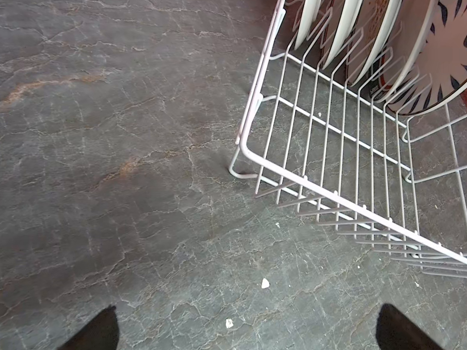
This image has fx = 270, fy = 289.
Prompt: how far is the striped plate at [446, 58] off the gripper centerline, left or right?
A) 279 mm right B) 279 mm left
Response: A

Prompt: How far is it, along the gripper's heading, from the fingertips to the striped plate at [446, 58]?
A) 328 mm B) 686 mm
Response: A

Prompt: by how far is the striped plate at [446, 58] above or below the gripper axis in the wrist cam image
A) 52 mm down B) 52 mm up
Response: B

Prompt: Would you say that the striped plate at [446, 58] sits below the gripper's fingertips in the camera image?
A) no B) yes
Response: A

